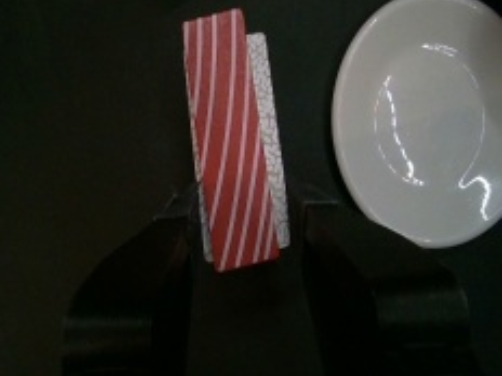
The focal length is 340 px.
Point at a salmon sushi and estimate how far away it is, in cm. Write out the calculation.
Pixel: (230, 141)
Edges: (193, 144), (277, 134)
Apparent span = sqrt((277 - 193)^2 + (144 - 134)^2) = 85 px
Real span: about 3.4 cm
Distance = focal length * real span / apparent span = 340 * 3.4 / 85 = 13.6 cm
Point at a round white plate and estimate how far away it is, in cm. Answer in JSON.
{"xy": [429, 111], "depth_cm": 17.2}
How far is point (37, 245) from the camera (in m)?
0.196
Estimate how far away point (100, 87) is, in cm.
19.7
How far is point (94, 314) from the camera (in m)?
0.072
